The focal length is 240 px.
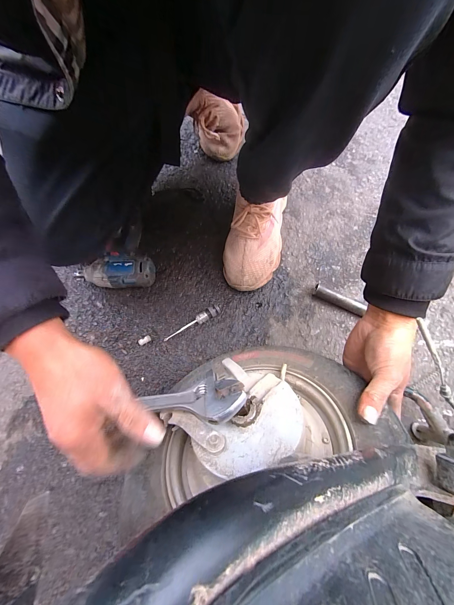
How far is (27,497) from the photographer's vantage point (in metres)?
0.407

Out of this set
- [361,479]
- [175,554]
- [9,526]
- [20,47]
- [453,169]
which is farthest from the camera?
[9,526]

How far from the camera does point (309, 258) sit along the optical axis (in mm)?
548

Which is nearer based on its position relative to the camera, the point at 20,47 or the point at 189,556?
the point at 189,556

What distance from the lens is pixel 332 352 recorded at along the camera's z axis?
49.5cm

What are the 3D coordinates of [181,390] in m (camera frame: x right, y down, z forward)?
(-0.074, 0.140, 0.391)

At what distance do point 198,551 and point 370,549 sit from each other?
0.082 metres

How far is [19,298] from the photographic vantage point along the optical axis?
0.207 meters

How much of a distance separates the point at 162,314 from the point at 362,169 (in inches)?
23.80

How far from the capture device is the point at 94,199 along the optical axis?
36.3cm

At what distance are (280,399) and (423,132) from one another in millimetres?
322

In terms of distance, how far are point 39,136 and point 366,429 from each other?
20.78 inches

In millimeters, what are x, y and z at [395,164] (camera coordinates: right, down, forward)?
(197, -161, 284)

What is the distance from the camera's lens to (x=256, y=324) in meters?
0.507

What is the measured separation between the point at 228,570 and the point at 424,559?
0.096 m

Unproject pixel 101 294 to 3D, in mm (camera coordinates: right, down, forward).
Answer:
(-262, -16, 509)

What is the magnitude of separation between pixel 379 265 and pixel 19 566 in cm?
38.0

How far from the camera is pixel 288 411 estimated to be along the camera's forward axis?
272 millimetres

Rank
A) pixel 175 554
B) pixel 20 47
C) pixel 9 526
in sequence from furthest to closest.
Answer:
1. pixel 9 526
2. pixel 20 47
3. pixel 175 554

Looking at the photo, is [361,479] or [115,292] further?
[115,292]

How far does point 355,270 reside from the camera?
543mm

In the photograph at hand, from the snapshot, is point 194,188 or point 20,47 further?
point 194,188

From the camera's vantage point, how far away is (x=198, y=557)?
85 mm
